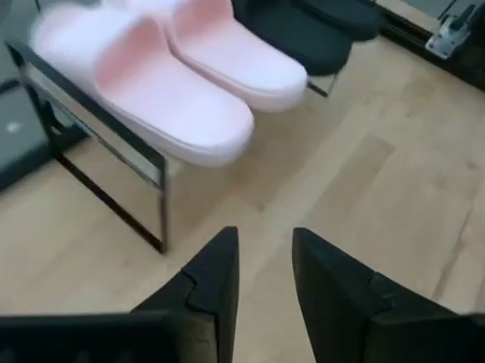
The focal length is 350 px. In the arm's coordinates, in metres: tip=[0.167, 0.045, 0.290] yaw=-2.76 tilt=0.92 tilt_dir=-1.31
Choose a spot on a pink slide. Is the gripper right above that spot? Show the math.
Pink slide: at (102, 45)
Where the gripper would land: (203, 358)
Error right in the image ≈ -0.112 m
Error up in the image ≈ 0.222 m
Image right, in the arm's axes = (cos(yaw), sin(yaw)) = (cos(-2.76), sin(-2.76)) = (-0.928, -0.372)
Image up, in the arm's axes = (-sin(yaw), cos(yaw)) = (0.372, -0.928)
Move = error right × image right + error up × image up = -0.112 × (-0.928, -0.372) + 0.222 × (0.372, -0.928) = (0.187, -0.164) m
New position = tip + move = (0.167, 0.045) + (0.187, -0.164) = (0.354, -0.119) m
Distance to move = √(0.187² + (-0.164)²) = 0.249 m
Lined up (within 0.02 m)? 0.249 ≥ 0.02, so no
